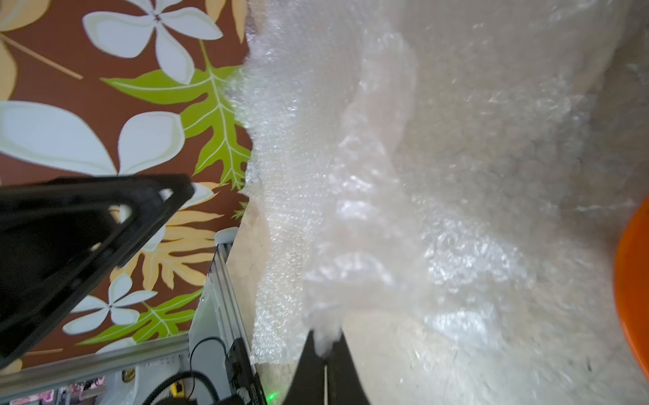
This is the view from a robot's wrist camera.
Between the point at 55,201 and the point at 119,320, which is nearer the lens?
the point at 55,201
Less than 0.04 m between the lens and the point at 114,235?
no
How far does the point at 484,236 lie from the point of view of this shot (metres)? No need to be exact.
approx. 0.16 m
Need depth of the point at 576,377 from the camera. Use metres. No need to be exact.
approx. 0.12 m
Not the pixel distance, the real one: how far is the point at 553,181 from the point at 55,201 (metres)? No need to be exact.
approx. 0.25 m
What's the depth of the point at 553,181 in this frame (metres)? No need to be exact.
approx. 0.13 m
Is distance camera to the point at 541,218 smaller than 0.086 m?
no
